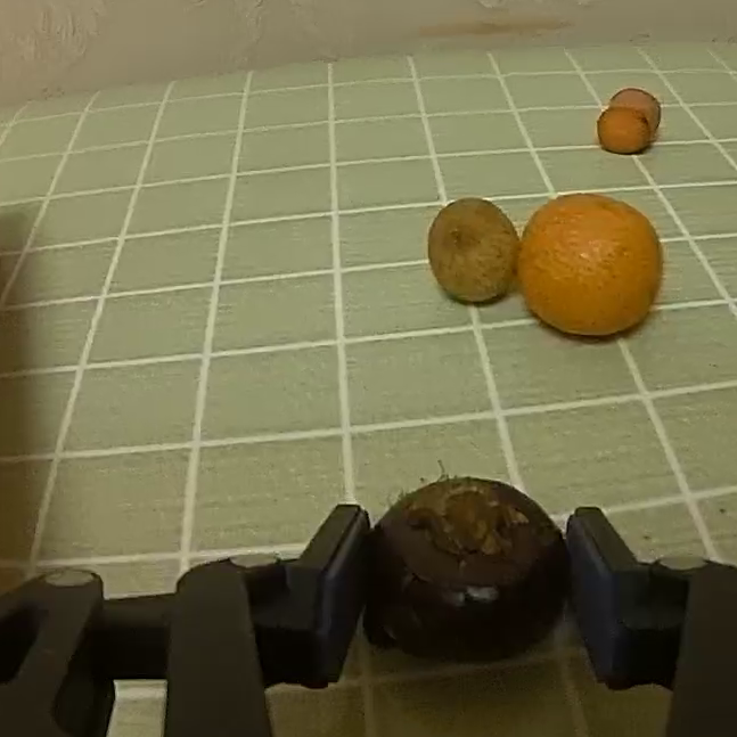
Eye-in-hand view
Input: Which way do you tap the small orange at pixel <590, 254>, left or right in this view, to open the gap between it and the dark brown round fruit at pixel <469, 567>?
Output: right
Input: Would a camera move just long enough to touch the dark brown round fruit at pixel <469, 567> be too short to touch the small orange at pixel <590, 254>?
Output: yes
Input: When painting this scene from back to front, would the small orange at pixel <590, 254> be painted before the dark brown round fruit at pixel <469, 567>?
Output: yes
Input: Which would survive longer if the image were gradually cropped from the left: the small orange at pixel <590, 254> or the dark brown round fruit at pixel <469, 567>?
Output: the small orange
